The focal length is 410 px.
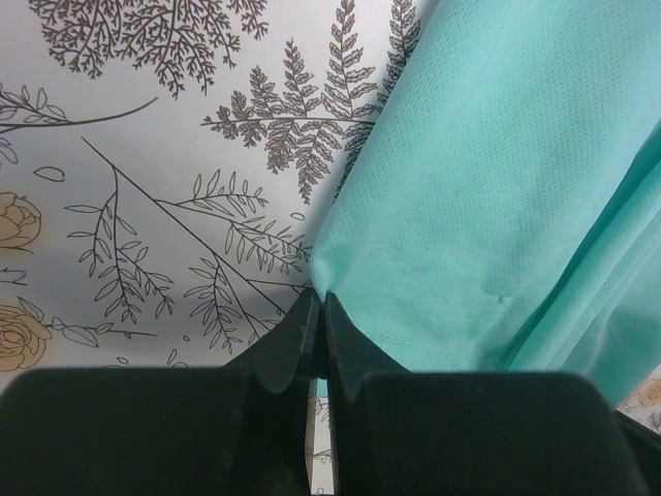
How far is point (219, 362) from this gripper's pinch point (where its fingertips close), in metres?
0.044

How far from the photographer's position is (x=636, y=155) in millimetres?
155

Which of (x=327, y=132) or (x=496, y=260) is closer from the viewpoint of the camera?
(x=327, y=132)

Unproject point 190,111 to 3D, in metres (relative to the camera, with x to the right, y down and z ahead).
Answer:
(-0.037, -0.039, 0.112)

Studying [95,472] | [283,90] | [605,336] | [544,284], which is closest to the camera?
[95,472]

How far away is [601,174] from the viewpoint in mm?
147

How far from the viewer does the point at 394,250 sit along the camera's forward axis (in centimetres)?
14.8

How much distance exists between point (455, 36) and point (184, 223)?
9.8 centimetres

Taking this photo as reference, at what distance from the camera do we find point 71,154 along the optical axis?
0.355 ft

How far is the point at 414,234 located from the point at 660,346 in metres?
0.166

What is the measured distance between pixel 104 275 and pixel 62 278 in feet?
0.039

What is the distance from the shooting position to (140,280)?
13.0cm

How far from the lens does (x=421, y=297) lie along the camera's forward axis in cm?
15.9

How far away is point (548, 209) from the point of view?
0.152m

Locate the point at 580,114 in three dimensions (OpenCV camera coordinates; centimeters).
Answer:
(8.9, -4.7, 13.8)

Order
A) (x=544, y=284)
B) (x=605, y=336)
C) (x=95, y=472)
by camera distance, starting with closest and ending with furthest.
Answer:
(x=95, y=472) → (x=544, y=284) → (x=605, y=336)

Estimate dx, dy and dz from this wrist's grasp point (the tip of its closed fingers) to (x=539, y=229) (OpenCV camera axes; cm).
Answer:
(8.5, -2.6, 0.6)

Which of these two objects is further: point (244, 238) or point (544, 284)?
point (544, 284)

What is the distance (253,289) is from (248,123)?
0.186 ft

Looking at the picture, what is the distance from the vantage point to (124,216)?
12.0 cm

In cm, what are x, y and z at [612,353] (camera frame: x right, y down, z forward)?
(15.4, 5.4, 21.3)

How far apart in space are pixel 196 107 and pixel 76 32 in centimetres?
3.2

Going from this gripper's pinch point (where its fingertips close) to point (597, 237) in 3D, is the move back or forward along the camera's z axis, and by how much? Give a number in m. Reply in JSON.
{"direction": "forward", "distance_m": 0.019}

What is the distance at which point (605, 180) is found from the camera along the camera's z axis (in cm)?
15.0

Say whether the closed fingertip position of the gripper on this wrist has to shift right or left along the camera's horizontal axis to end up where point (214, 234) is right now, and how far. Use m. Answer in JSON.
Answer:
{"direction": "left", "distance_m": 0.033}

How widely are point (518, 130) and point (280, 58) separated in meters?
0.085

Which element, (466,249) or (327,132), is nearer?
(327,132)
